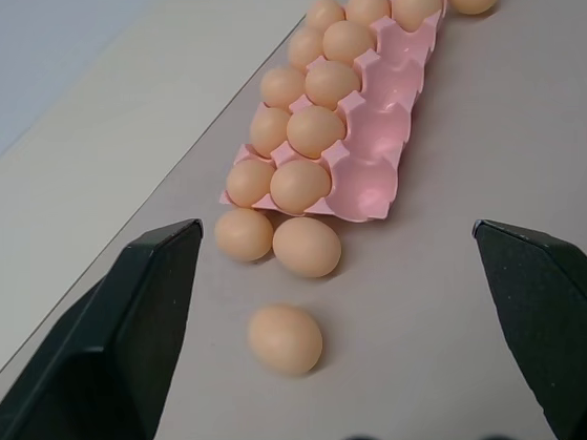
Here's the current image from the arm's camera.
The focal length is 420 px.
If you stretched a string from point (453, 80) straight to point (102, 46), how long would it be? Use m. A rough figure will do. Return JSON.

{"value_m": 0.59}

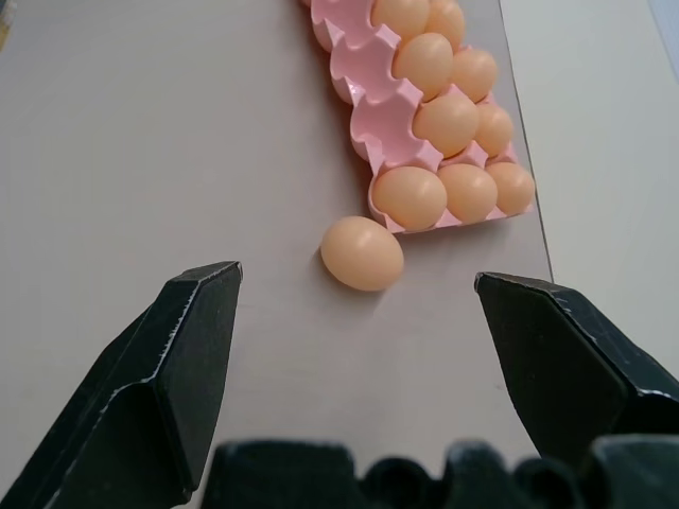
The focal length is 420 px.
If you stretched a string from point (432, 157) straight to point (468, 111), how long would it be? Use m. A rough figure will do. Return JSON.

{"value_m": 0.04}

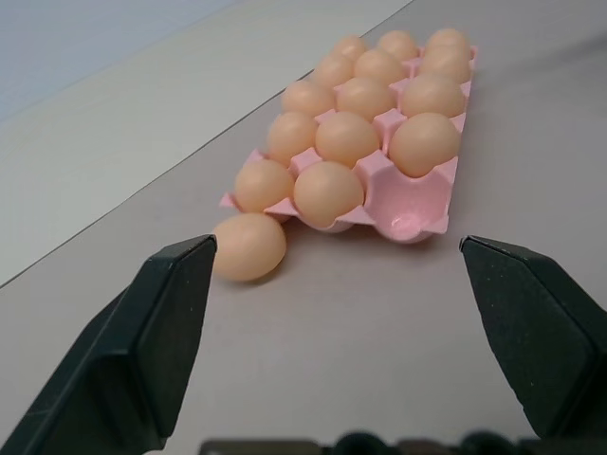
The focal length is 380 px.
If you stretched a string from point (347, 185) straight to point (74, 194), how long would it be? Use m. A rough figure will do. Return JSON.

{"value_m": 0.26}

